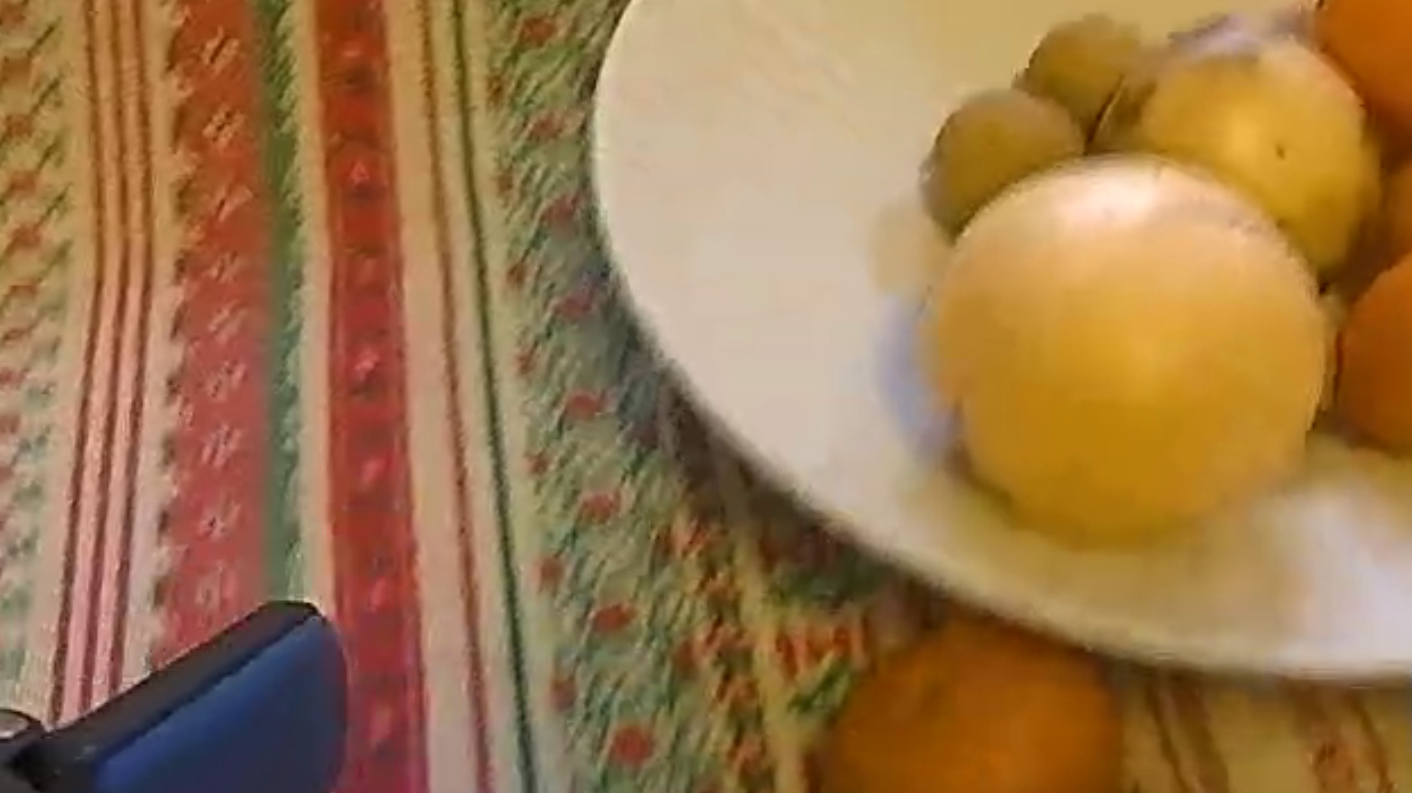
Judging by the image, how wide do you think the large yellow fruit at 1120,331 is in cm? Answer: 5.2 cm
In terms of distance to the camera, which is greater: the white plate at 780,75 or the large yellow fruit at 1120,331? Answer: the white plate
